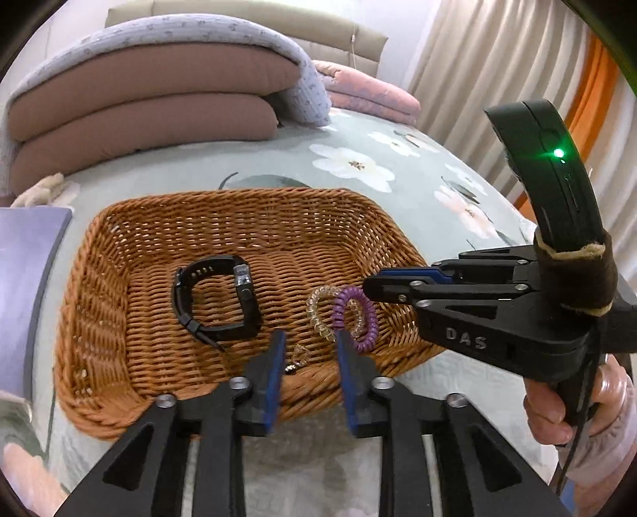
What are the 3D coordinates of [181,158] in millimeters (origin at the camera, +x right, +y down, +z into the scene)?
(-227, -196, 347)

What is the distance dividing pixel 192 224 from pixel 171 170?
0.205 metres

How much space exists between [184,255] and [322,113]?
0.529 m

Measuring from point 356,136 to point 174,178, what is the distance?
1.832 feet

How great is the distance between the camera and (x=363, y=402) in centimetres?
7.6

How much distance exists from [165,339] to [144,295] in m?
0.048

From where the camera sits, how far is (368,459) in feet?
0.472

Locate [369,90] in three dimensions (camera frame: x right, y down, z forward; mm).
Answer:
(267, -881, 927)

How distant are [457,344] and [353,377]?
1.81 inches

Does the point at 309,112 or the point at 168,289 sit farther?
the point at 309,112

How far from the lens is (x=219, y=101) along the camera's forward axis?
1.175 feet

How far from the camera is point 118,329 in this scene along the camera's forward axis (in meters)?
0.140

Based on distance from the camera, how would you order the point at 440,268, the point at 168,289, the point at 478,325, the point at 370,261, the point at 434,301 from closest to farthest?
the point at 478,325, the point at 434,301, the point at 440,268, the point at 168,289, the point at 370,261

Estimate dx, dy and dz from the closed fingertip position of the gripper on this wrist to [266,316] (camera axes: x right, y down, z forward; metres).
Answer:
(-0.036, 0.000, 0.057)

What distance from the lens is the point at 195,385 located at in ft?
0.467

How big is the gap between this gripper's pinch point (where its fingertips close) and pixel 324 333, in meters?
0.057

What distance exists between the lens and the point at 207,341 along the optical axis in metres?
0.140

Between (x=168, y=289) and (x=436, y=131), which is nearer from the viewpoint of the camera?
(x=168, y=289)

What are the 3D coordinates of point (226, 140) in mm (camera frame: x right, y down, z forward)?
(-178, -267, 426)

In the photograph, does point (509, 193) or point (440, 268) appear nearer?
point (440, 268)

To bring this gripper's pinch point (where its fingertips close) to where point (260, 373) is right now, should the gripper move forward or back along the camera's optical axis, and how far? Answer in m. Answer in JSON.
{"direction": "back", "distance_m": 0.041}

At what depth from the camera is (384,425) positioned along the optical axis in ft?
0.220

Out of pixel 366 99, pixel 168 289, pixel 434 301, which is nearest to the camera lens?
pixel 434 301

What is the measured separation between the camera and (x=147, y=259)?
19.2cm

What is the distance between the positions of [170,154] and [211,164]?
0.097 meters

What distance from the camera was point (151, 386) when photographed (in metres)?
0.131

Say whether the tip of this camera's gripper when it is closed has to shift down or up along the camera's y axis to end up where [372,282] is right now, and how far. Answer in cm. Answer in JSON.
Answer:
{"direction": "up", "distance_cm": 2.8}
